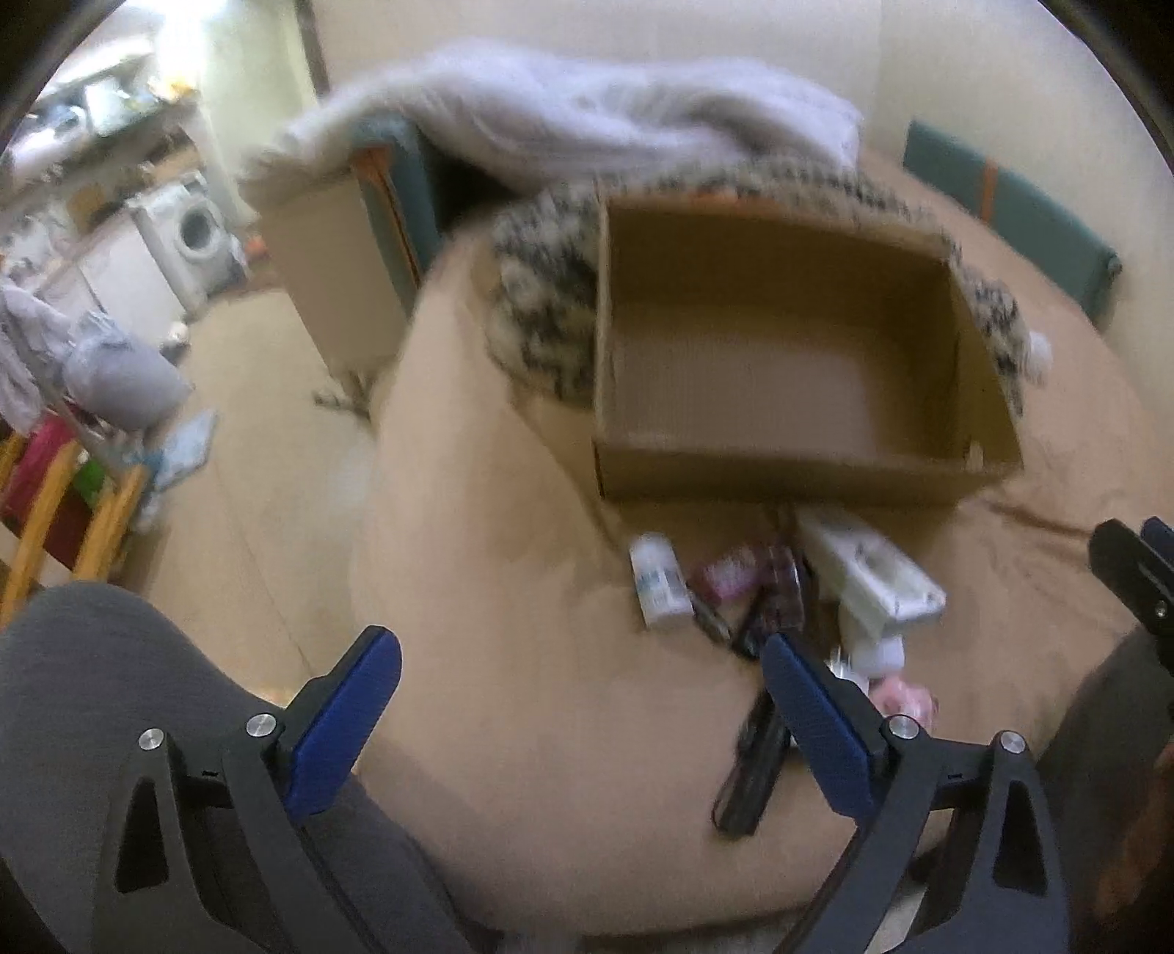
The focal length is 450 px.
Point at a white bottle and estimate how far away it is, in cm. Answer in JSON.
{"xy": [658, 579], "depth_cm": 22.3}
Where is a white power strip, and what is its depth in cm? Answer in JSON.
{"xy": [869, 573], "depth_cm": 17.7}
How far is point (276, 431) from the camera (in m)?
1.03
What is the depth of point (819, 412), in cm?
28.7
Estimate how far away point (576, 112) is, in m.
0.48
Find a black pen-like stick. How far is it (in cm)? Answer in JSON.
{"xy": [751, 764], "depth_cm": 17.1}
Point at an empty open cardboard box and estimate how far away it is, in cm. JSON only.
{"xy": [793, 470], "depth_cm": 20.2}
